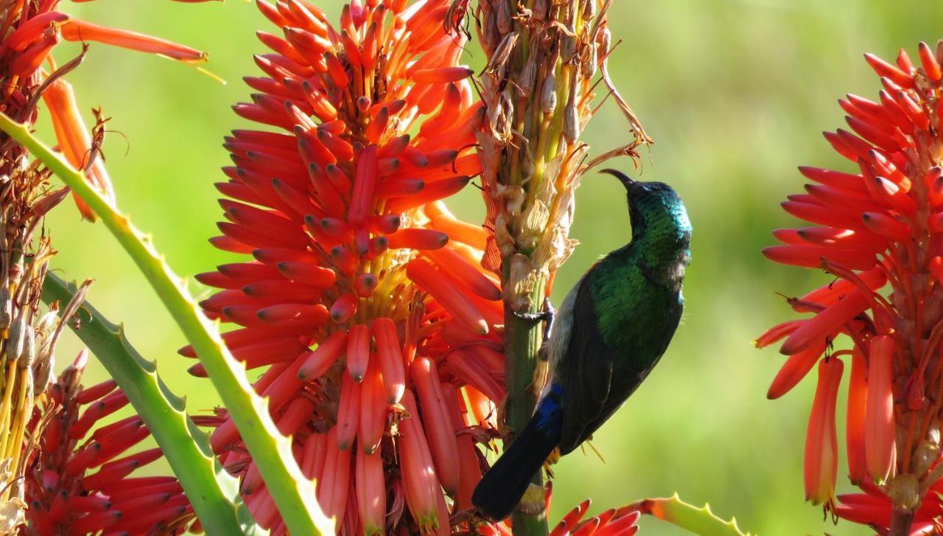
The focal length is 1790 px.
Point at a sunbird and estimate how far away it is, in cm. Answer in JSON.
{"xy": [602, 341], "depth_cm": 57.6}
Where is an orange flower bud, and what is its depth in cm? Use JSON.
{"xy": [824, 435], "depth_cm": 46.1}
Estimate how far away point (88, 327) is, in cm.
40.9
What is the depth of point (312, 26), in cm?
46.4
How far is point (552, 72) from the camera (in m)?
0.432
